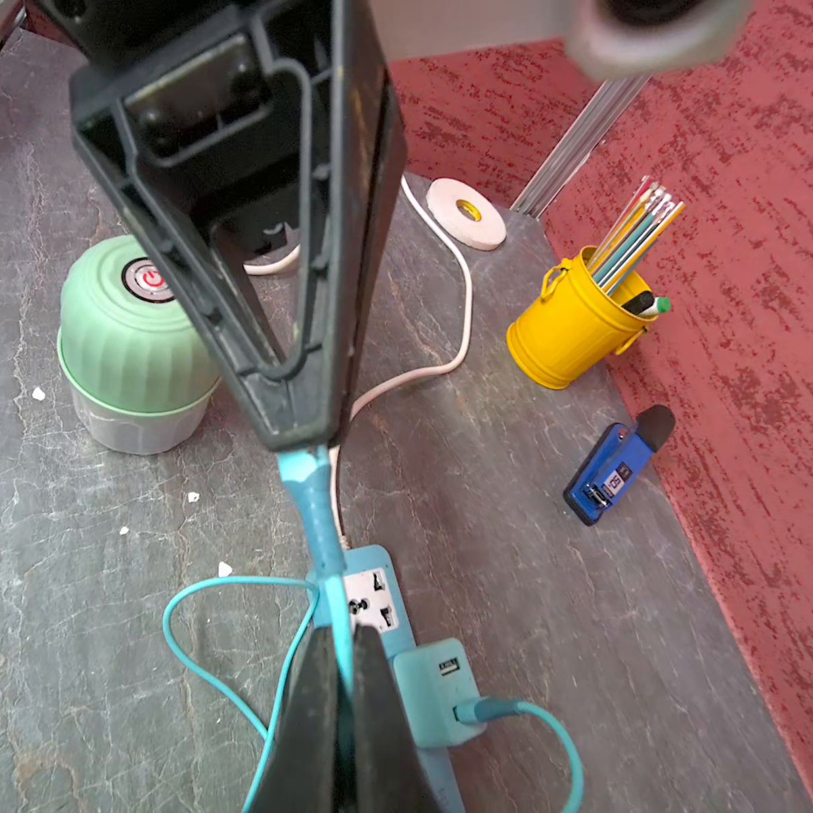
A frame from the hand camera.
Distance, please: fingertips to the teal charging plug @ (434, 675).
approx. 0.155 metres
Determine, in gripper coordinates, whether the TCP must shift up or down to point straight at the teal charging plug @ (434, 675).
down
